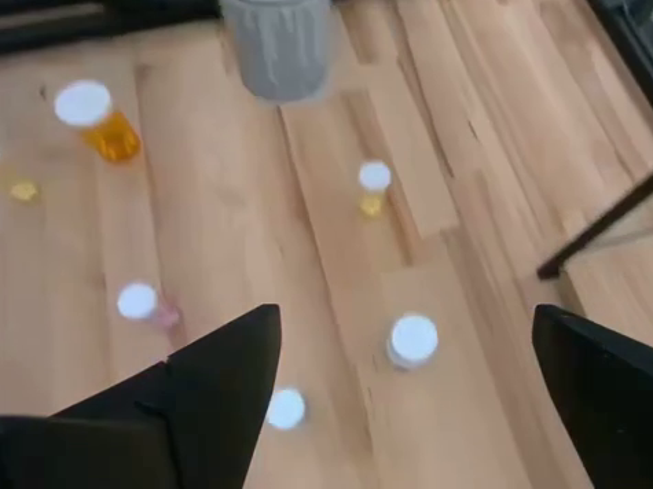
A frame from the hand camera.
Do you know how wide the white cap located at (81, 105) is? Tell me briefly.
The white cap located at (81, 105) is approximately 4.5 cm in width.
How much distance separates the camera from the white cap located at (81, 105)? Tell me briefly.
The distance between the lens and the white cap located at (81, 105) is 36.9 cm.
